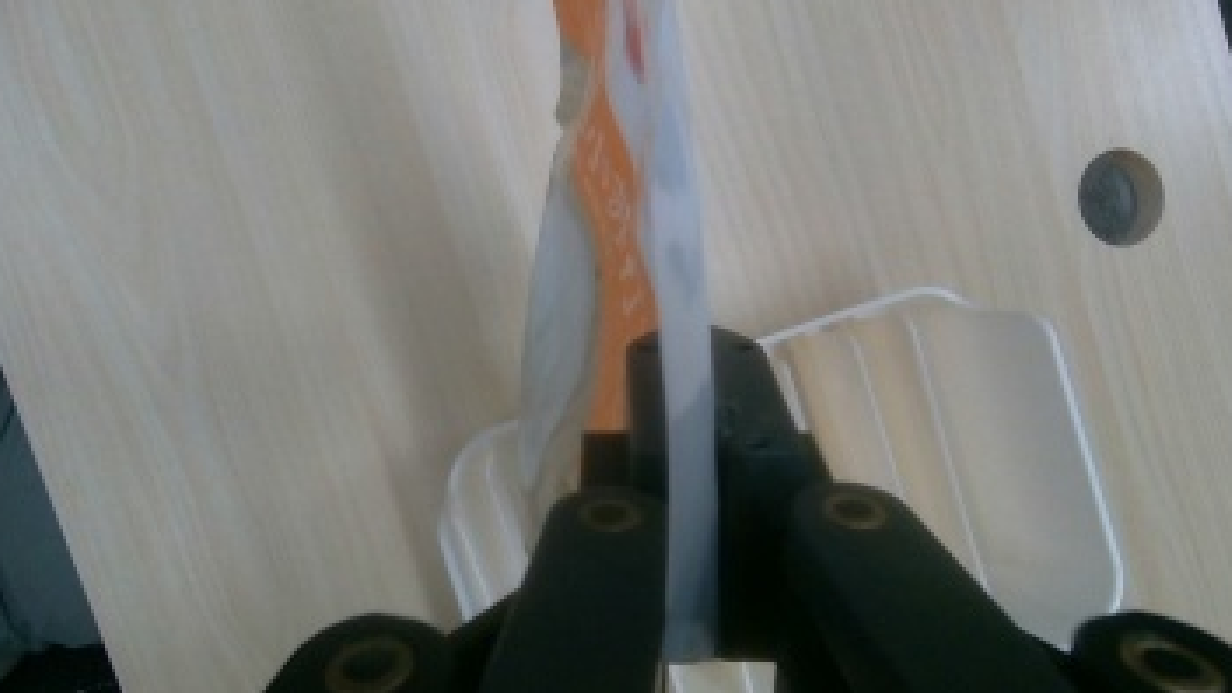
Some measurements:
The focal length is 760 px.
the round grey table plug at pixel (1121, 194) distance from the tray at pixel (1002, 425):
15.9 cm
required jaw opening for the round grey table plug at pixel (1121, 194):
4.8 cm
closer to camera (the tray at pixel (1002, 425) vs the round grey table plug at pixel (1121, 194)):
The tray
